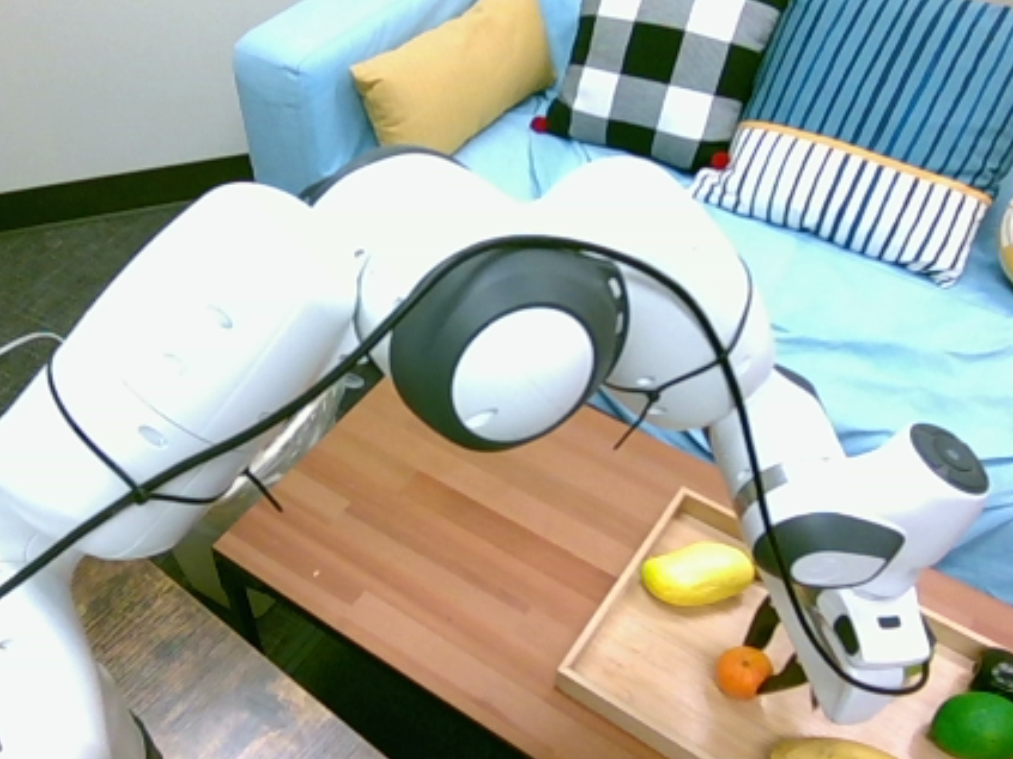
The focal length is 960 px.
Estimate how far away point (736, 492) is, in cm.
77.9
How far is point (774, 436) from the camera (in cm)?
76.4
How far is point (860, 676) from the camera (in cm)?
80.0
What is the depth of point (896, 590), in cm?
79.0
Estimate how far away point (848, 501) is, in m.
0.716
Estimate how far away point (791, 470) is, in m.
0.741
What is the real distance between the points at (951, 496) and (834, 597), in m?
0.146
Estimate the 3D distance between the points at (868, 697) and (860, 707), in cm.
1.5
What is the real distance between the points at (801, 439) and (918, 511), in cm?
9.7
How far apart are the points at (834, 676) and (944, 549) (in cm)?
16.2
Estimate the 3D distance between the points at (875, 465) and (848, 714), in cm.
24.5
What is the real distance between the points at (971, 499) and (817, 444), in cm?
11.2
